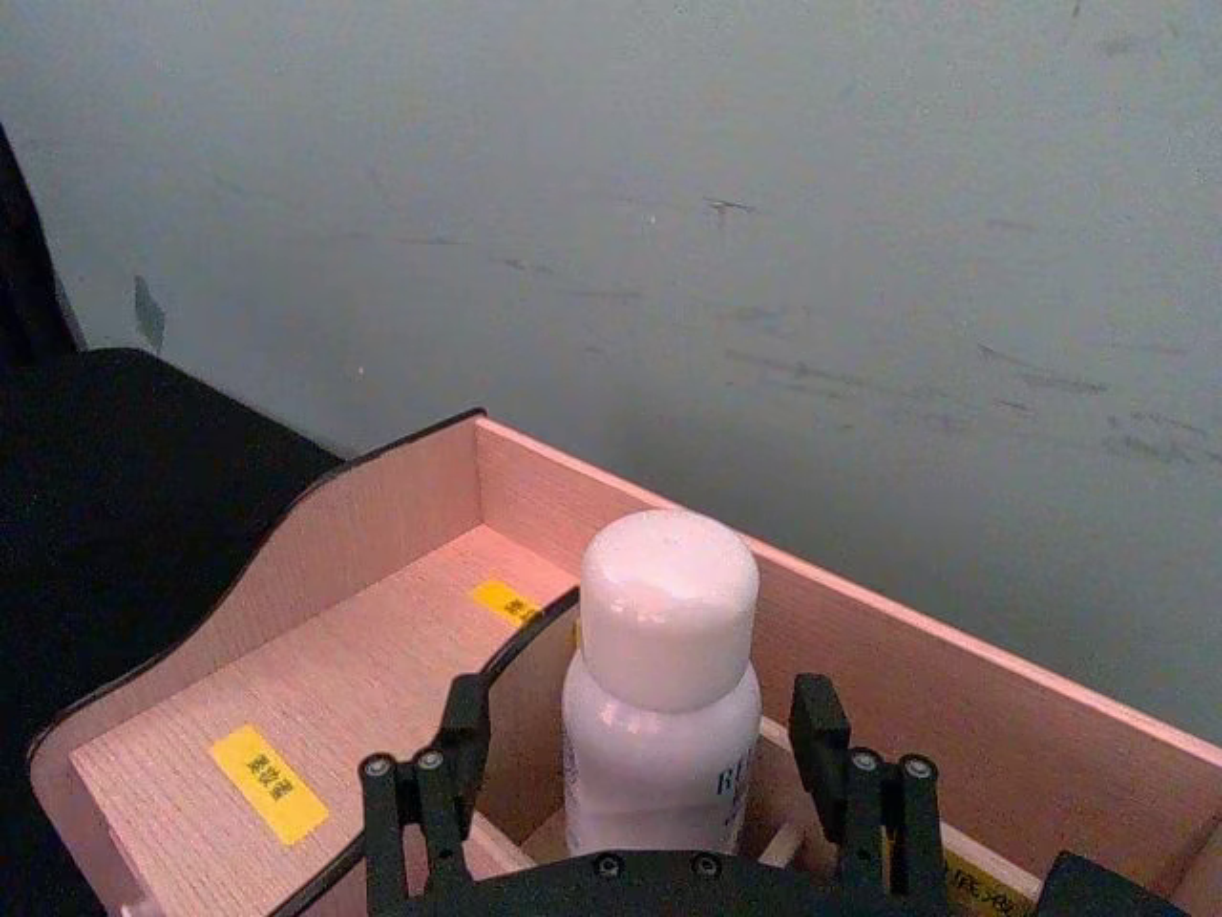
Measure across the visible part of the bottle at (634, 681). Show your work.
Physical size ≈ 4.1 cm
Endpoints: (565, 683), (756, 680)
Size in the image = √((756 - 565)² + (683 - 680)²) = 191 px
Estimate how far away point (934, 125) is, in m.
0.237
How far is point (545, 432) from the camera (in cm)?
41.8
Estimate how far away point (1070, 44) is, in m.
0.208
